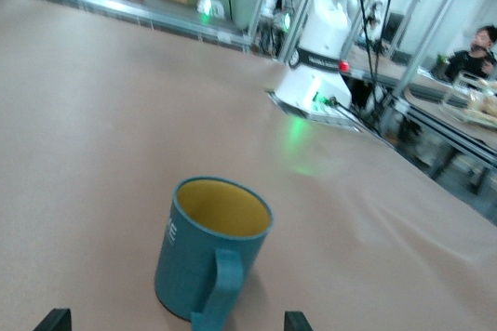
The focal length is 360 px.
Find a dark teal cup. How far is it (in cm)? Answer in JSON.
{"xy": [221, 263], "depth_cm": 24.8}
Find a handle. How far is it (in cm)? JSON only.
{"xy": [208, 322], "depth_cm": 26.6}
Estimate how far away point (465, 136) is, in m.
1.338
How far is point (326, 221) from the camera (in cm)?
49.3
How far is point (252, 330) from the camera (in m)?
0.307
